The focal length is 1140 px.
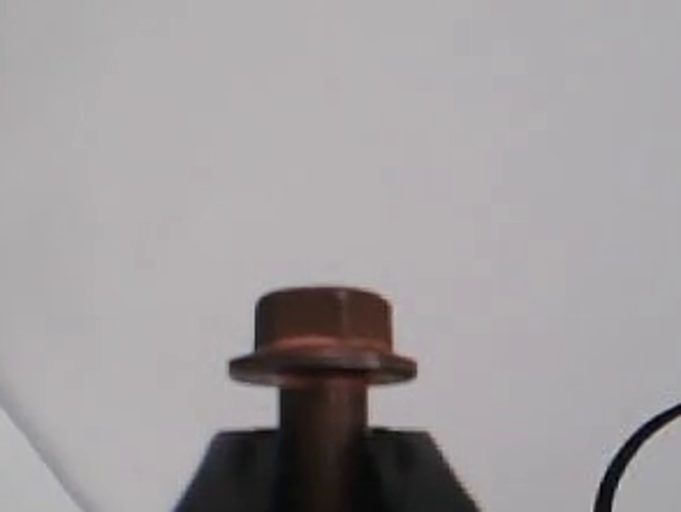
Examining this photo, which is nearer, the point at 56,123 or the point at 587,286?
the point at 587,286

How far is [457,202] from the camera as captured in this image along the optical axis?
0.715 meters

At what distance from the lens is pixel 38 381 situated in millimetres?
809

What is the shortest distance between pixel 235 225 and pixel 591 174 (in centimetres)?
23.5

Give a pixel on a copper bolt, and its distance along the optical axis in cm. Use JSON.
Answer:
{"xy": [323, 401], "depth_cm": 11.4}

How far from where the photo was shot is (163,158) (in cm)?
78.2

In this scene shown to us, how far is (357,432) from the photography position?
113 mm

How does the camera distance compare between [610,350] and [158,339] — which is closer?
[610,350]

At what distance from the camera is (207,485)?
10.2cm

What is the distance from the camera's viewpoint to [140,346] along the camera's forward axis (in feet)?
2.575

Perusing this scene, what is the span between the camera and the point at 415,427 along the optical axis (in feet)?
2.370

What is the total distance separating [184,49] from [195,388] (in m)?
0.231

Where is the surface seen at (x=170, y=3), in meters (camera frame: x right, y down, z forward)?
(-0.118, -0.175, 0.780)

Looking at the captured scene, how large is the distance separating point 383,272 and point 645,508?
0.208 meters

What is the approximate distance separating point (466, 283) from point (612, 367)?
99 millimetres

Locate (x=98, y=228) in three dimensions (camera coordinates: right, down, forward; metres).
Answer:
(-0.170, -0.020, 0.797)

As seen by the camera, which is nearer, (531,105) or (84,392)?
(531,105)

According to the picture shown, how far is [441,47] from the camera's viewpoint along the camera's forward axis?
71.7 cm
